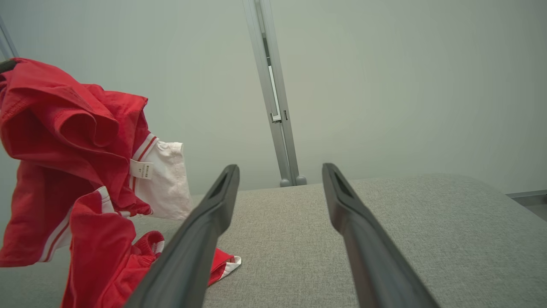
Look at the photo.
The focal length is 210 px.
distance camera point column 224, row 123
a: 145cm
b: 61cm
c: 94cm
b
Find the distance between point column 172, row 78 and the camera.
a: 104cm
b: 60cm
b
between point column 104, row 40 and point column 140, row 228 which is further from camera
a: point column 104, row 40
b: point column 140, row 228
a
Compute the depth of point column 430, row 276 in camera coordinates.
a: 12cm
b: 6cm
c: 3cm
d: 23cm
d
